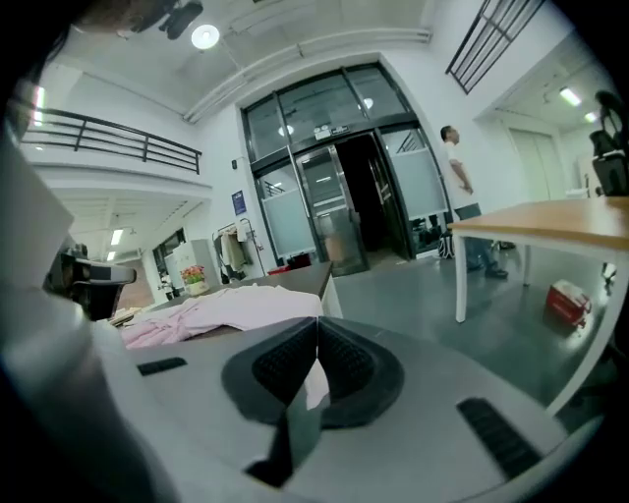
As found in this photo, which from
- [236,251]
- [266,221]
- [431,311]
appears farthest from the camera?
[266,221]

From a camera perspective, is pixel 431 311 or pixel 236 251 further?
pixel 236 251

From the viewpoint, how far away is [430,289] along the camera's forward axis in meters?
1.404

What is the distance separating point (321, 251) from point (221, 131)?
3615mm

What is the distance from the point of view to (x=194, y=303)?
0.526 meters

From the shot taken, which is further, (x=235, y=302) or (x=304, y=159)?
(x=304, y=159)

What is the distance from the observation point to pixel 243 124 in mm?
2729

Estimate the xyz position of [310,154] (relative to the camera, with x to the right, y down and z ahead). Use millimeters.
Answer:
(-122, -1730, 2551)

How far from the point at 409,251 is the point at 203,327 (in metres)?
2.847

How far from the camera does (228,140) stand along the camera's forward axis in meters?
2.563

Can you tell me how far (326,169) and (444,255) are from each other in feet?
8.229

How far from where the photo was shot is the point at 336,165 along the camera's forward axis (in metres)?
2.468

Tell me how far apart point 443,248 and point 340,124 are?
2.931 m

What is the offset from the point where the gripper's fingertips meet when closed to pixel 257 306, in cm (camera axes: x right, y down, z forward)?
(-16.1, 12.1, 28.6)

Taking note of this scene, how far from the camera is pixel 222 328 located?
29.8 cm

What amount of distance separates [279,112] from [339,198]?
2.465m

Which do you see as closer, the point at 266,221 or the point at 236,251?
the point at 236,251

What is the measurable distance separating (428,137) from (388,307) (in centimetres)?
298.0

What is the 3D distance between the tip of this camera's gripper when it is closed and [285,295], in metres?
0.332

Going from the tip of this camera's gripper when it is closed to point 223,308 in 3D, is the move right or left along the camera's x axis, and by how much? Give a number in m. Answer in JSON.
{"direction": "left", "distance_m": 0.292}

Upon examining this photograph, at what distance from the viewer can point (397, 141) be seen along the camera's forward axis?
2251 millimetres

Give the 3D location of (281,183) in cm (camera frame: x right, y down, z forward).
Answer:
(-70.8, -127.1, 283.1)

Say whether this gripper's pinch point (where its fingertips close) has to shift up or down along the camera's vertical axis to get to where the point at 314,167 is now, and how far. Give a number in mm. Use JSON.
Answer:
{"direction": "up", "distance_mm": 1522}

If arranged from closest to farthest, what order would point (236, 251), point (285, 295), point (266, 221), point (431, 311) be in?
point (285, 295) < point (431, 311) < point (236, 251) < point (266, 221)

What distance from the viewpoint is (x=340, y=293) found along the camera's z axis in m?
2.105

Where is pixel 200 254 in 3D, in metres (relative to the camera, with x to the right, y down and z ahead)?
(-2.579, 0.204, 2.782)

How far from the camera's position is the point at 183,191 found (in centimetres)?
215.8
